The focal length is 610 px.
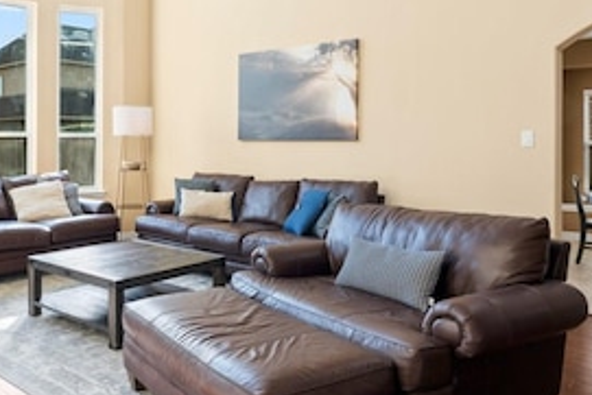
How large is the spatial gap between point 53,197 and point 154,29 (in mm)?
2723

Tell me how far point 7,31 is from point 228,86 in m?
2.52

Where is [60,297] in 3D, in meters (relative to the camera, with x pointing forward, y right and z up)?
(4.22, -1.70, -0.71)

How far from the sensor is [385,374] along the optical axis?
2416mm

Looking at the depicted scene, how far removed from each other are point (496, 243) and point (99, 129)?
206 inches

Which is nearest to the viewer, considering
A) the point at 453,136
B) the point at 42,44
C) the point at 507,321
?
the point at 507,321

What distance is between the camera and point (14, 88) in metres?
6.27

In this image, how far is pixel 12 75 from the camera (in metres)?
6.23

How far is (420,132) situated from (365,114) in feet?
1.76

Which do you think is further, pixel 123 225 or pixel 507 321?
pixel 123 225

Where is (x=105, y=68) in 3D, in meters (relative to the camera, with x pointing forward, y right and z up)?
(6.93, -2.30, 1.55)

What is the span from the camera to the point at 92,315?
3.81 metres

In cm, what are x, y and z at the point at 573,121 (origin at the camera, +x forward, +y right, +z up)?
(918, 373, 112)

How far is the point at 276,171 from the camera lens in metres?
6.33

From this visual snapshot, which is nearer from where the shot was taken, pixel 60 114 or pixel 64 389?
pixel 64 389

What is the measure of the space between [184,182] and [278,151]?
104 centimetres

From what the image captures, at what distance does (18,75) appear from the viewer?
6287 millimetres

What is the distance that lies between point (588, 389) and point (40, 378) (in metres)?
2.75

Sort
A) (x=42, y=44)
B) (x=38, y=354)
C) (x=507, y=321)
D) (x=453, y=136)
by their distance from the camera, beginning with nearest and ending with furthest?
(x=507, y=321) < (x=38, y=354) < (x=453, y=136) < (x=42, y=44)

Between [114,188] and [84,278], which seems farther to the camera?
[114,188]

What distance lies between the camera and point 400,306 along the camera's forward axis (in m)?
3.05

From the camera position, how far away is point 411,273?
3.13 meters

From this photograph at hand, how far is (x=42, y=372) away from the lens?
312 centimetres
